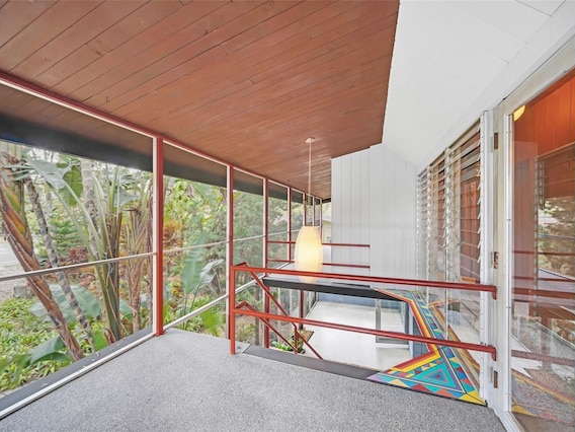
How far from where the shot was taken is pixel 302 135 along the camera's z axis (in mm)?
3861

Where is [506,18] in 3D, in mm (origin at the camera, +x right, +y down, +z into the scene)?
(1059, -958, 1326)

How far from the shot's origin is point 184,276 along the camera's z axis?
443 centimetres

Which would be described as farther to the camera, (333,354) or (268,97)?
(333,354)

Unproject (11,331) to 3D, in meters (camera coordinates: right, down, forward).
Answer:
(-3.28, 1.36, 2.91)

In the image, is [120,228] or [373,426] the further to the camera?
[120,228]

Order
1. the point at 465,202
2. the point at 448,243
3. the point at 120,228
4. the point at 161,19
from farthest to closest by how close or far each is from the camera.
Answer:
the point at 120,228
the point at 448,243
the point at 465,202
the point at 161,19

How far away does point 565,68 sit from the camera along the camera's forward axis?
1.16 m

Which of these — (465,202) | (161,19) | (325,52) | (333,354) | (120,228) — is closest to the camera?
(161,19)

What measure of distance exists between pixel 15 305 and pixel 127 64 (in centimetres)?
325

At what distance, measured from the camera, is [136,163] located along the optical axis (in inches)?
111

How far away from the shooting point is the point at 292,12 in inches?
60.6

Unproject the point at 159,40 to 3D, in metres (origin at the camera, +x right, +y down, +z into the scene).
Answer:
(-0.78, -1.07, 1.54)

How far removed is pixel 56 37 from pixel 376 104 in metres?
3.10

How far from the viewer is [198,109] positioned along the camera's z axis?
249cm

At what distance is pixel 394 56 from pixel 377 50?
0.24 meters

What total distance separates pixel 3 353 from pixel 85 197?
200 cm

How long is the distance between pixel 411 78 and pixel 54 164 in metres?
3.74

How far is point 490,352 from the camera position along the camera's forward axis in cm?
171

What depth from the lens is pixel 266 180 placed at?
6.34 metres

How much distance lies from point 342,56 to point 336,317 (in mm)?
6685

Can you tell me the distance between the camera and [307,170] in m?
6.61
